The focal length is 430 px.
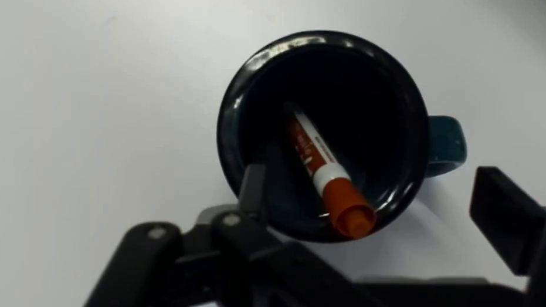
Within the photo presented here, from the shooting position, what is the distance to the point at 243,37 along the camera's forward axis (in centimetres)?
31.2

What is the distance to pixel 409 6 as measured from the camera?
321 millimetres

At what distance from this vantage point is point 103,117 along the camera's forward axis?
0.296 metres

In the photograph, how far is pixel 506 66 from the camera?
314 mm

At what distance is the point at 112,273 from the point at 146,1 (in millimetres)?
264

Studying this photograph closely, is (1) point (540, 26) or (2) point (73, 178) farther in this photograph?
(1) point (540, 26)

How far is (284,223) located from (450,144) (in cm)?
9.7

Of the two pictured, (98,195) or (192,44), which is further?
(192,44)

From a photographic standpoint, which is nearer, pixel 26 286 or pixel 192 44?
pixel 26 286

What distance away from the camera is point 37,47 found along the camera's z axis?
0.306 meters

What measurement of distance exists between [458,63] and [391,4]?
67mm

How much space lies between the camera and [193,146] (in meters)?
0.294

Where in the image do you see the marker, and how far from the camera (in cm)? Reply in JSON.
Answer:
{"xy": [329, 174], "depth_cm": 20.8}

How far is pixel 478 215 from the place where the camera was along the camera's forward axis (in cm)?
15.5

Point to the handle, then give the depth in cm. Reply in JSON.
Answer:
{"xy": [447, 145], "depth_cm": 22.2}

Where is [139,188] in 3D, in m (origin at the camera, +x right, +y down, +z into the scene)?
(-0.088, 0.023, 0.287)

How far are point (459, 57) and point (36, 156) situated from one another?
1.002 ft

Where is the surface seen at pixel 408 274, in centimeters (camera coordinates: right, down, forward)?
(8.9, 8.0, 28.4)

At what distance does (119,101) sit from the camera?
29.9 centimetres
